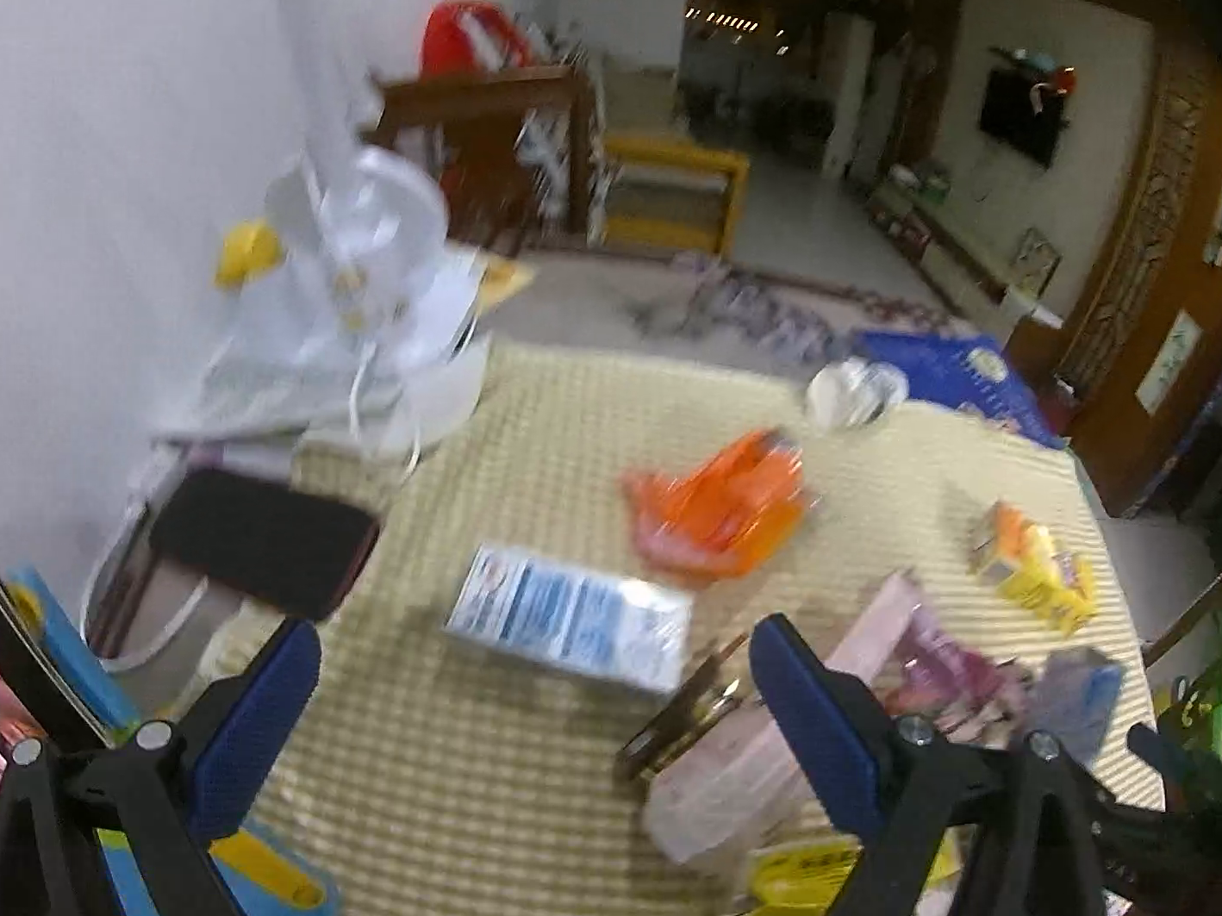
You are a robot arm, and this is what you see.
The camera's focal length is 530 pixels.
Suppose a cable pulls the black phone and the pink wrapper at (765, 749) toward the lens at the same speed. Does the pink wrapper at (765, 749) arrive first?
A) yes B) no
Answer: A
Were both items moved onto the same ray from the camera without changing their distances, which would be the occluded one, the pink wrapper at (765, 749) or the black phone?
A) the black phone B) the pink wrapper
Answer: A
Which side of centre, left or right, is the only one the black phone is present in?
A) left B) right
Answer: A
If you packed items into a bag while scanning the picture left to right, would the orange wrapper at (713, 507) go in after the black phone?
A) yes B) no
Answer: A
